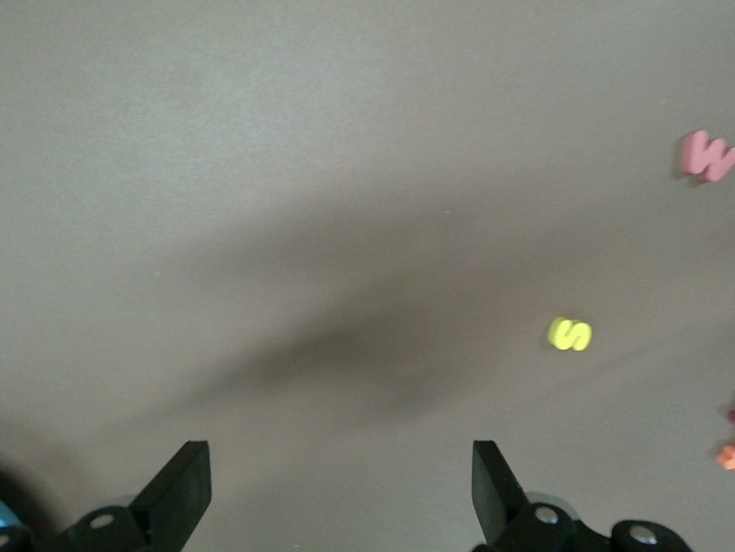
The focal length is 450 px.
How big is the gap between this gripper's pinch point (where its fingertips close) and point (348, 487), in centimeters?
14.5

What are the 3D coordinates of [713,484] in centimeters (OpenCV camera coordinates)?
(26.4, 15.7, 34.0)

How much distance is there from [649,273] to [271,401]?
10.07 inches

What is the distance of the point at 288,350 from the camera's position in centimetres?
26.3

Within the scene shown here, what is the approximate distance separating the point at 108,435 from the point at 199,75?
0.208 metres

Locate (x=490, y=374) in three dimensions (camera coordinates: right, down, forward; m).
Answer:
(0.078, 0.060, 0.288)

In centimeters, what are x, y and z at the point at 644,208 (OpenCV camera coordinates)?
(17.3, -4.6, 27.9)

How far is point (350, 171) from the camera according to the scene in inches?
9.65

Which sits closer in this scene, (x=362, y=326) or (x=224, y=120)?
(x=224, y=120)

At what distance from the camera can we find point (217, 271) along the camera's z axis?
0.246 meters

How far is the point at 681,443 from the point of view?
32.6cm

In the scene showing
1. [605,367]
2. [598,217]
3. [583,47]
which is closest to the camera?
[583,47]

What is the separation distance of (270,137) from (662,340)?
0.287m

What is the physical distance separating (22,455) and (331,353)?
7.27 inches

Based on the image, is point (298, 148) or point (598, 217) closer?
point (298, 148)

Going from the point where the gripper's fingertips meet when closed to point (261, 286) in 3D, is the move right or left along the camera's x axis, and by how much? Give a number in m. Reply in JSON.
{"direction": "left", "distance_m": 0.052}

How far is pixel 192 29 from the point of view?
8.57 inches

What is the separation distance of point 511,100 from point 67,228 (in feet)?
0.819

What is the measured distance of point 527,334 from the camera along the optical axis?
28.5cm

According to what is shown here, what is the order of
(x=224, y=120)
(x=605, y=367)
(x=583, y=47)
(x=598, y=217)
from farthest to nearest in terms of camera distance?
(x=605, y=367) > (x=598, y=217) > (x=583, y=47) > (x=224, y=120)

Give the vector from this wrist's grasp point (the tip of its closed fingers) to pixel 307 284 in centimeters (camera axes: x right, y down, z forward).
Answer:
(-2.6, -6.0, 9.1)

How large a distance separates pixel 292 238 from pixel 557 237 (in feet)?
0.528

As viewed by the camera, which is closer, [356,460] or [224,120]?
[224,120]

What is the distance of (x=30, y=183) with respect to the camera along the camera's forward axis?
222mm

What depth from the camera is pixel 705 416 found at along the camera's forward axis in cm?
32.4

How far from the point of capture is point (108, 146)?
0.734 ft

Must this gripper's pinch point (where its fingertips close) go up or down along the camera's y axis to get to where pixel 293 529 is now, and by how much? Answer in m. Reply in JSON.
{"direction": "down", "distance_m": 0.101}
